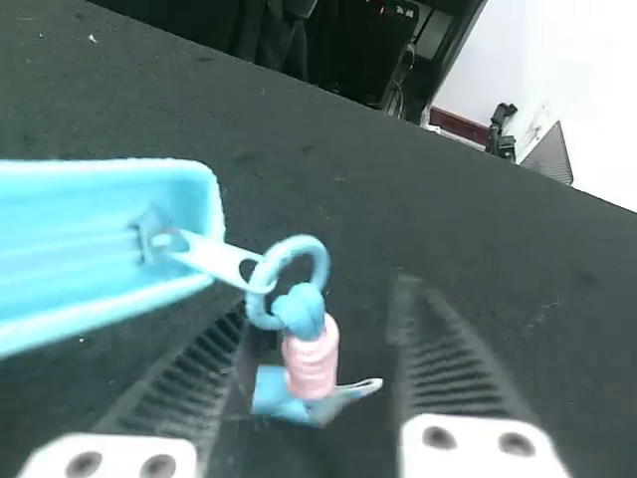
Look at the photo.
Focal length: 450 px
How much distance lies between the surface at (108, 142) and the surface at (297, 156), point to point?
0.126 m

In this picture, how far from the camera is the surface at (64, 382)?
0.201 m

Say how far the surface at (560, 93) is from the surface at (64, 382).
1.263 m

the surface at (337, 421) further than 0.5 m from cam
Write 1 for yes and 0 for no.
0

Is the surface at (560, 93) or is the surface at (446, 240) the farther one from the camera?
the surface at (560, 93)

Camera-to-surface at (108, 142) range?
0.293 m

